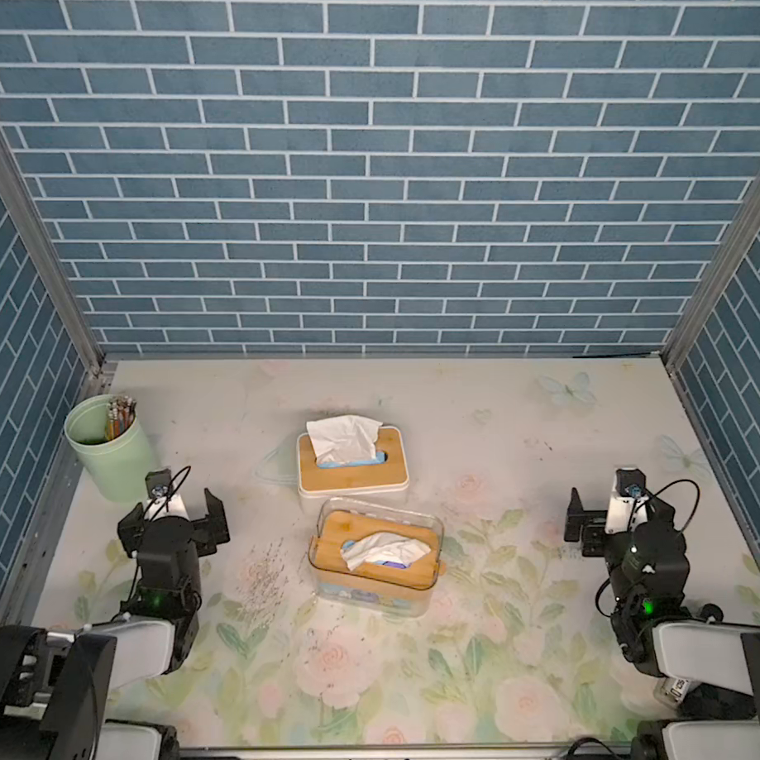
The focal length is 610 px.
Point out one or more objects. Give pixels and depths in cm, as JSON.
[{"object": "pens in cup", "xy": [119, 413], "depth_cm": 90.6}]
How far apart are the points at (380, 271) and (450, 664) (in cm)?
66.7
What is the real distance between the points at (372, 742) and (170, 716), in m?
0.27
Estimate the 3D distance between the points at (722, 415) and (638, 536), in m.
0.55
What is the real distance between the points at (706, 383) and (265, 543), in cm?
88.5
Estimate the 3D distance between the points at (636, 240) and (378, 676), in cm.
83.9
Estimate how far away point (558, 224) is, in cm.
103.6
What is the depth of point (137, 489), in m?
1.02
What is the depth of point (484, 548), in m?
0.96
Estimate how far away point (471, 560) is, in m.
0.95
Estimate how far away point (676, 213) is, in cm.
102.1
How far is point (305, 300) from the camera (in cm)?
116.0
